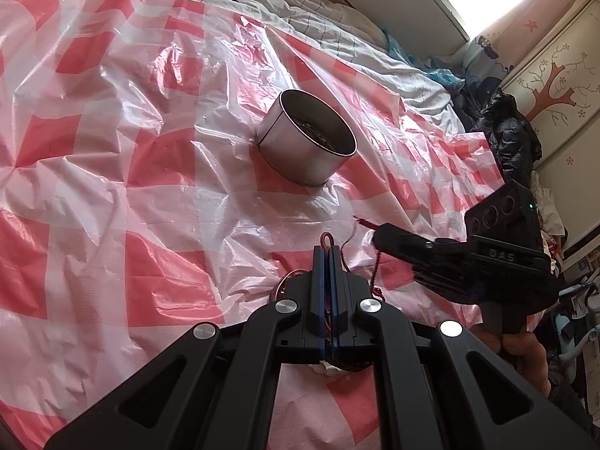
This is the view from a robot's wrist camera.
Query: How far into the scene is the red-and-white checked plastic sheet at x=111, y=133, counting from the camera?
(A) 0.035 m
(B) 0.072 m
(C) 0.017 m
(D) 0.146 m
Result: (D)
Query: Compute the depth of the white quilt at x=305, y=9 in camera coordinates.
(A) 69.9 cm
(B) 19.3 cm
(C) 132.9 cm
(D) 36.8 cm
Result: (A)
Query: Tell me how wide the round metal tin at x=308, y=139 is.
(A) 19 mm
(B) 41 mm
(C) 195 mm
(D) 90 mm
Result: (D)
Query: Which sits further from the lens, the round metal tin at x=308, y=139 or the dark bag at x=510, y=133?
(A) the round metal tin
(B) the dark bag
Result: (B)
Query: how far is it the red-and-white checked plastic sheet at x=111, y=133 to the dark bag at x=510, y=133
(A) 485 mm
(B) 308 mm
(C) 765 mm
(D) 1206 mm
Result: (D)
